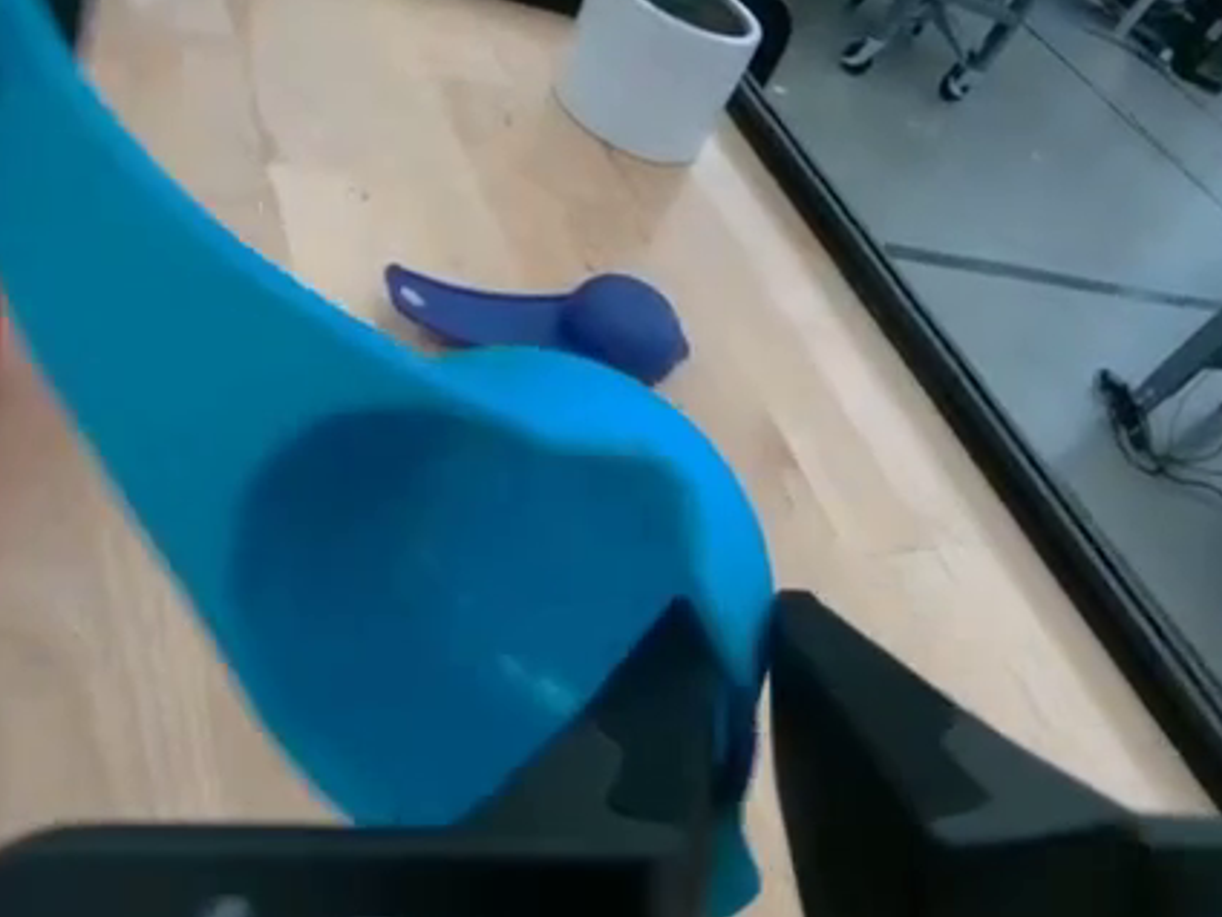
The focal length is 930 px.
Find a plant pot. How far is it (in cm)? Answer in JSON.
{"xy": [652, 73], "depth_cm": 47.3}
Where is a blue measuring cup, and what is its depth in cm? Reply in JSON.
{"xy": [436, 523], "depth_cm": 11.6}
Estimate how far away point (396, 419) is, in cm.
10.1
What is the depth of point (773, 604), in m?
0.103
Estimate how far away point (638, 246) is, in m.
0.448
